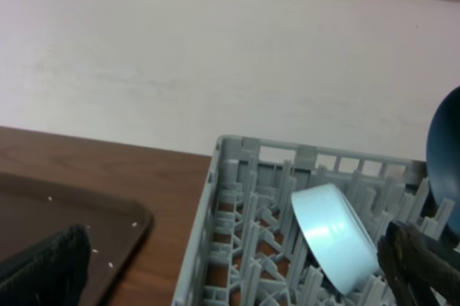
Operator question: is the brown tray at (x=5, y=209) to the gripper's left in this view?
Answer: yes
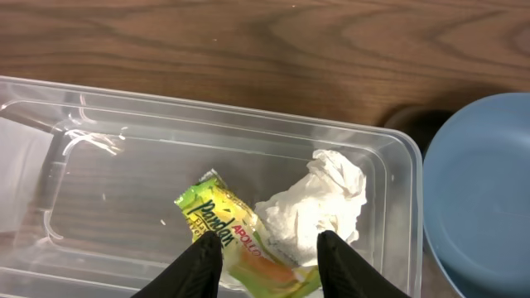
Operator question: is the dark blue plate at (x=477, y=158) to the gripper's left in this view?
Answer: no
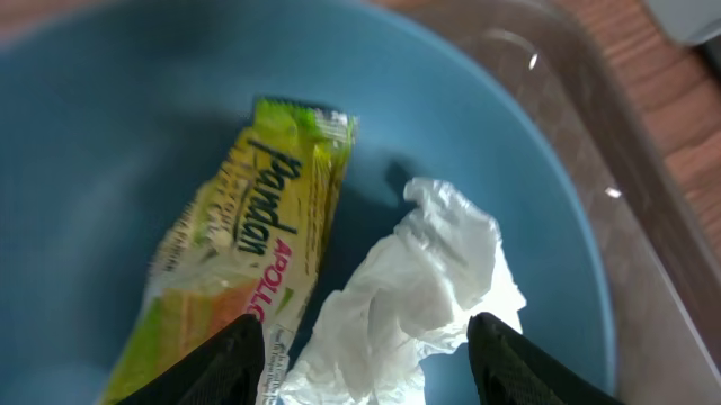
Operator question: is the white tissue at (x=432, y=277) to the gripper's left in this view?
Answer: no
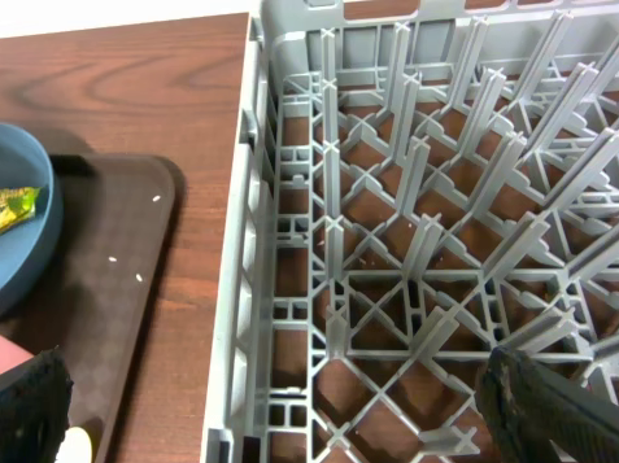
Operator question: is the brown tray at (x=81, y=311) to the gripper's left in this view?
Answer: yes
